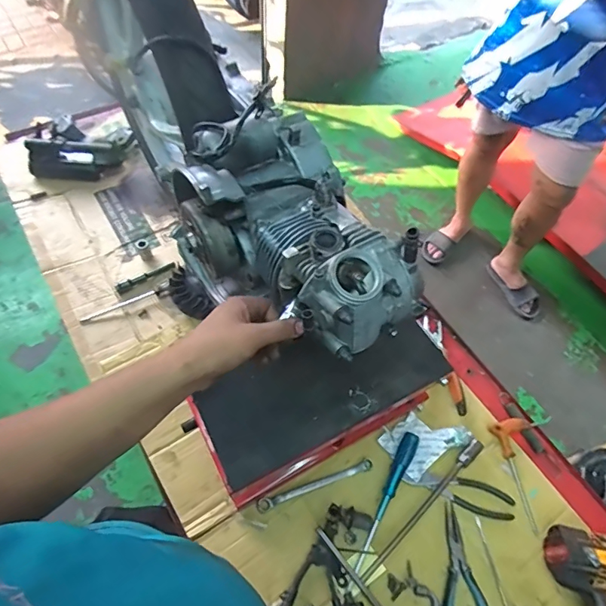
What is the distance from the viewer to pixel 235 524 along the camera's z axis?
2.263ft

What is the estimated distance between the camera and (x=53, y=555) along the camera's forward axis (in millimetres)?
262

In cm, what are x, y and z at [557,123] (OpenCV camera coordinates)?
(68.8, -48.4, 122.4)

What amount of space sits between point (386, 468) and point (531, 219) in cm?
115.3

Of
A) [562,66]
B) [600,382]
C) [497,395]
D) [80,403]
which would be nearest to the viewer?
[80,403]

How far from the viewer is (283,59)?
2.296 meters

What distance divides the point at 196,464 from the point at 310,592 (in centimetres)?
25.1

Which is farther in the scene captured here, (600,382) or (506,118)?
(600,382)

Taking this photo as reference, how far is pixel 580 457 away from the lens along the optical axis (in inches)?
57.54

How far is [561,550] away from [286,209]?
0.621 m

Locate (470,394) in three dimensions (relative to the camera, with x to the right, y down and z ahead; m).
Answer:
(0.299, 0.163, 0.807)

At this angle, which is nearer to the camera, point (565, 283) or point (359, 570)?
point (359, 570)

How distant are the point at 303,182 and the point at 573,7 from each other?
911 mm

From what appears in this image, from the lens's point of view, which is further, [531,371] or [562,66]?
[531,371]

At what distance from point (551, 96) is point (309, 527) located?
118.7cm

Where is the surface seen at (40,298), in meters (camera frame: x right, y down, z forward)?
(-0.987, -0.018, 1.700)

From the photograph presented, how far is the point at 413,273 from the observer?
496 millimetres

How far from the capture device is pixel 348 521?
2.253 feet

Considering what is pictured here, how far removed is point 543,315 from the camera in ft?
5.677

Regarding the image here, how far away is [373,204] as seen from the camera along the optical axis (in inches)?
79.56

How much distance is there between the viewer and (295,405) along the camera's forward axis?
2.066 ft

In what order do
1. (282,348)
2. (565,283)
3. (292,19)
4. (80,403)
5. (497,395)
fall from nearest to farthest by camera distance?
(80,403) < (282,348) < (497,395) < (565,283) < (292,19)

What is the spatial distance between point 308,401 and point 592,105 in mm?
1126
